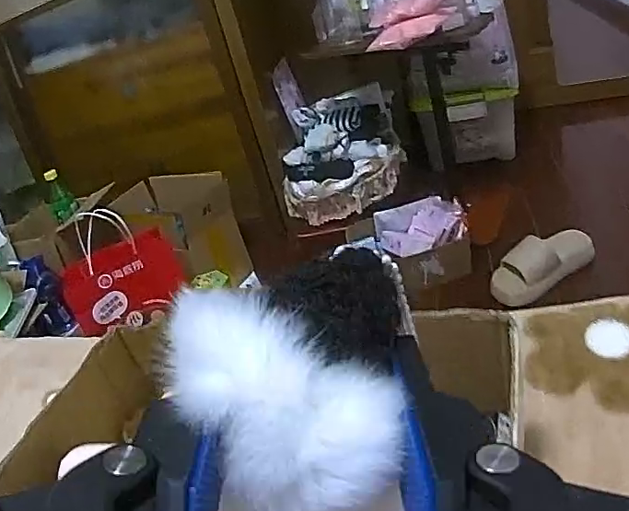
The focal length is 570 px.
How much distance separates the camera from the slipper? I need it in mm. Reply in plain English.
Maybe 1032 mm.
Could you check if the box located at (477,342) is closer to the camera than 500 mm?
yes
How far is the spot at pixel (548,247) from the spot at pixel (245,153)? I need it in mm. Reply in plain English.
772 mm or so.
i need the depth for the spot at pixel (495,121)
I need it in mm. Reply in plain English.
The camera is 1459 mm from the spot at pixel (495,121).
